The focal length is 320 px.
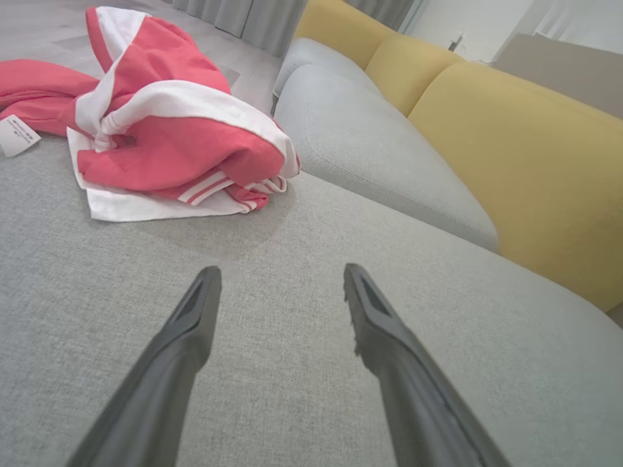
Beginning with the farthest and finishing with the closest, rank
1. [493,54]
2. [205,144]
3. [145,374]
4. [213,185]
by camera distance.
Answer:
[493,54] > [213,185] > [205,144] > [145,374]

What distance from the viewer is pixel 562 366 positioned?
1.144ft

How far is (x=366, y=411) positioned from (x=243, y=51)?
327.0 centimetres

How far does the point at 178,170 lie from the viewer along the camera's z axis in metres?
0.228

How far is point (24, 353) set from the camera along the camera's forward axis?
0.442 ft

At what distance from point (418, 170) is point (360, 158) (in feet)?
0.594

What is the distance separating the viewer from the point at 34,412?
122mm

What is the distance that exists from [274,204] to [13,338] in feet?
0.759

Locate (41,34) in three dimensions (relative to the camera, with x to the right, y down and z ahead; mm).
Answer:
(-1195, -894, 1280)

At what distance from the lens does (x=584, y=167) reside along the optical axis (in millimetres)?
759

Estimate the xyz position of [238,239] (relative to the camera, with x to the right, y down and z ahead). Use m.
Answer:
(-0.060, 0.005, 0.258)

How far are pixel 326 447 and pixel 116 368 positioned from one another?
0.121 meters

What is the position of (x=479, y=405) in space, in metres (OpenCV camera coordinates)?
(0.128, 0.132, 0.246)

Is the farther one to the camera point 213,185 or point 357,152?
point 357,152

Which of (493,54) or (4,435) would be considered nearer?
(4,435)

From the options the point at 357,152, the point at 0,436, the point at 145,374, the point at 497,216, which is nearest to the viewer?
the point at 145,374

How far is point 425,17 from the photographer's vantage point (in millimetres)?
2820

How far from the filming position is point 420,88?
1693 mm

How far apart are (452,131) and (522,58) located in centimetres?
71.2

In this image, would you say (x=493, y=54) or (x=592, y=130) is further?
(x=493, y=54)

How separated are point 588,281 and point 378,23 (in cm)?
264.5

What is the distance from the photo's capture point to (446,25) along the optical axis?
95.05 inches

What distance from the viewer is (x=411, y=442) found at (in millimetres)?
61
